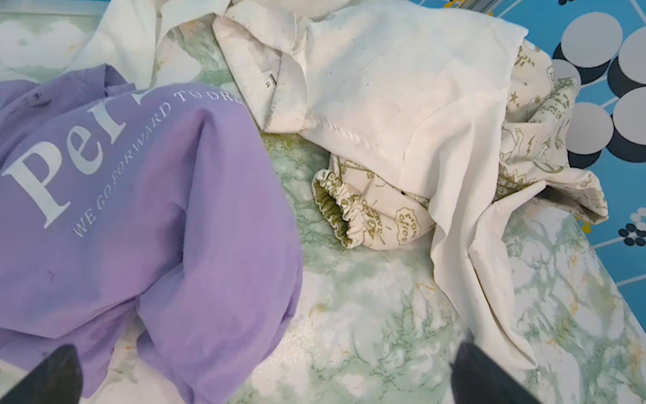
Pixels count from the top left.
(1) Estimate depth: the cream-white cloth at column 394, row 83. Answer in centimetres. It may not be in the frame, in which case answer "None".
Solution: 41.8
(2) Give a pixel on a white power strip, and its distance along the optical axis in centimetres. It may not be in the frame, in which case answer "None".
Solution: None
